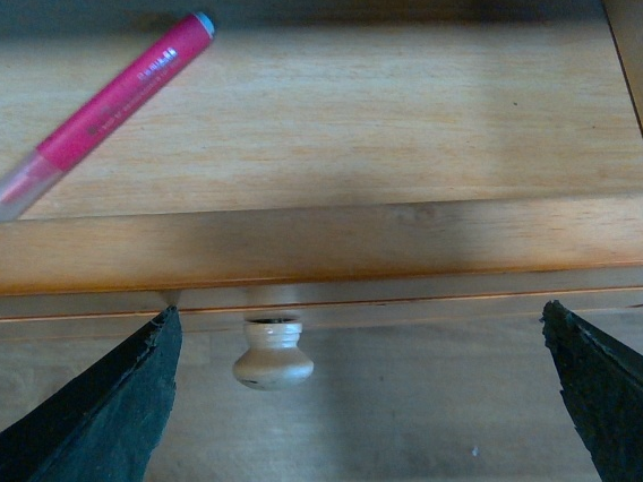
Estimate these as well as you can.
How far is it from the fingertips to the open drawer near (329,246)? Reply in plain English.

About 2.3 centimeters from the open drawer.

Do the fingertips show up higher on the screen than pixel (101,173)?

No.

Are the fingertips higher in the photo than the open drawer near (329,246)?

No.

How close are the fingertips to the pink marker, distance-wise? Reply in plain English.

The gap is 15.5 centimeters.

